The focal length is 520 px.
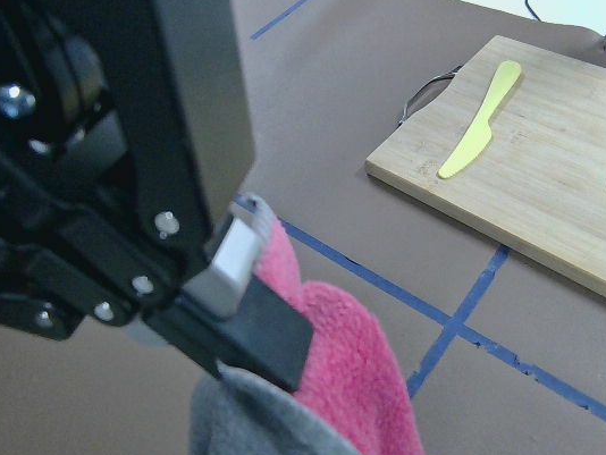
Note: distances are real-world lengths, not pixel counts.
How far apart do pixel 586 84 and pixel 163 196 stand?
1.680 feet

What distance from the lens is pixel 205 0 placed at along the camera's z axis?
0.10m

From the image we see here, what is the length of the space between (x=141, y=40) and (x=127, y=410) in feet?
1.12

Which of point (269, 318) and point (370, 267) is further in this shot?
point (370, 267)

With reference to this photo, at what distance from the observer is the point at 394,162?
1.562 feet

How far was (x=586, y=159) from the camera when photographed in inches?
17.72

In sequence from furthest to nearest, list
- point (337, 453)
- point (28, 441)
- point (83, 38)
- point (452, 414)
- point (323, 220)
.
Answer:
1. point (323, 220)
2. point (28, 441)
3. point (452, 414)
4. point (337, 453)
5. point (83, 38)

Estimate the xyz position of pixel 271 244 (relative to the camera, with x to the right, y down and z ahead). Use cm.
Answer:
(-0.9, 0.5, 15.5)

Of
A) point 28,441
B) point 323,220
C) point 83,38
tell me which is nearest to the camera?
point 83,38

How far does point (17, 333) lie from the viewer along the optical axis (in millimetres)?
431

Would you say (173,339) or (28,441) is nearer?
(173,339)

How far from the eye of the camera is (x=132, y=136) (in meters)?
0.11

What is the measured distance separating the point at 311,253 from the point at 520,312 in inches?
6.62

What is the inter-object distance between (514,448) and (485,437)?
0.02 meters

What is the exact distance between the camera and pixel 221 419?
0.455 ft

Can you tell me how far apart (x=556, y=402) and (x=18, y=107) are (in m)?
0.35

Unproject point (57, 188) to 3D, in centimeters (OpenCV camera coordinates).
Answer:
(-5.8, -0.9, 12.4)

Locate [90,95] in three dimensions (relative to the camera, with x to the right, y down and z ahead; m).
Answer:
(-0.047, -0.029, 0.115)

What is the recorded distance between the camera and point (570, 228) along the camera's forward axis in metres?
0.41

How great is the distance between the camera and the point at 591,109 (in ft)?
1.60

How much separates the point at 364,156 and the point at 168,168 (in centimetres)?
40.6

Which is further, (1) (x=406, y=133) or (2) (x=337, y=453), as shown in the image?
(1) (x=406, y=133)

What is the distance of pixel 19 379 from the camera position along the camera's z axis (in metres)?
0.40
